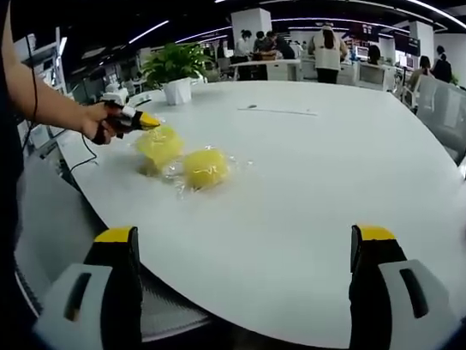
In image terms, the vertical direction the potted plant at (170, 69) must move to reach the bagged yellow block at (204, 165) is down.
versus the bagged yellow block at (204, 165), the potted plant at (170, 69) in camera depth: farther
